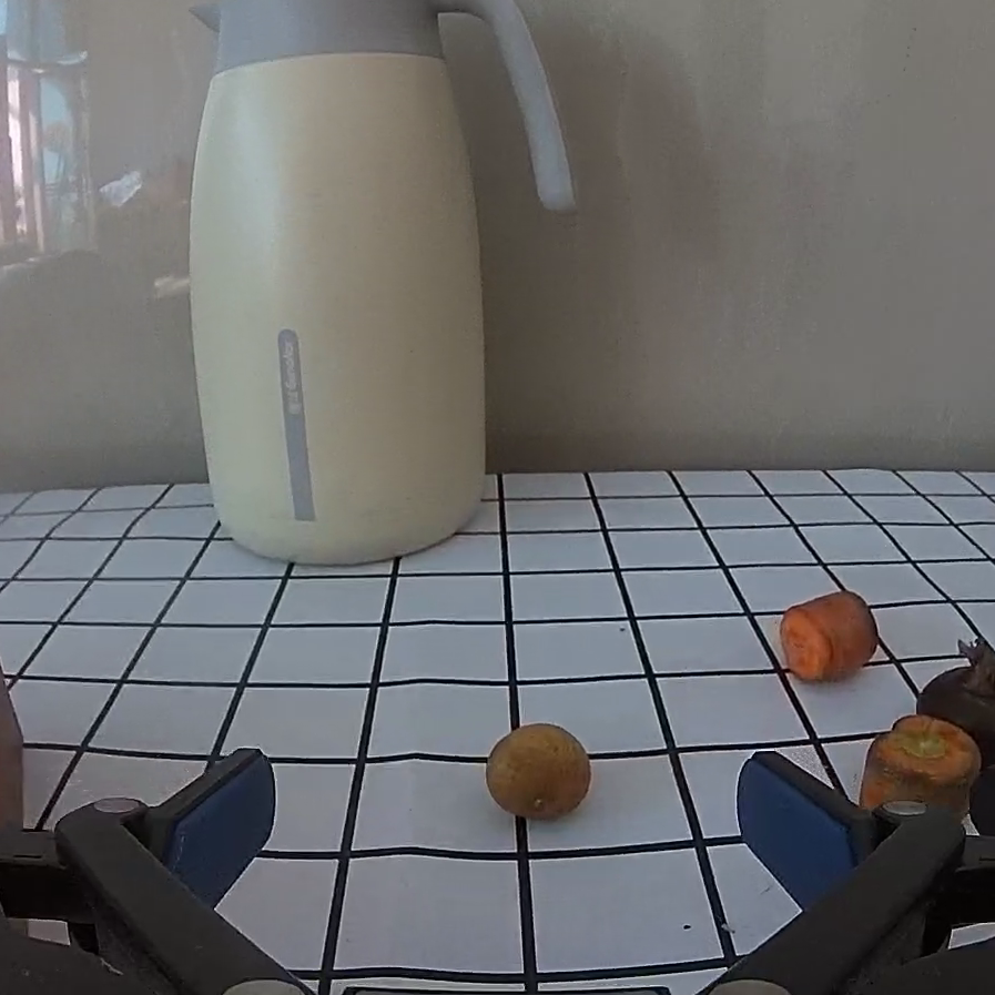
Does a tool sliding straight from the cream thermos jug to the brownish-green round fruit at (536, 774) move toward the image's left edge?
No
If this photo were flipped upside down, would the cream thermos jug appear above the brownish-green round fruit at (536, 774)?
No
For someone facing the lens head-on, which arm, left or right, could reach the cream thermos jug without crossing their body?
Right
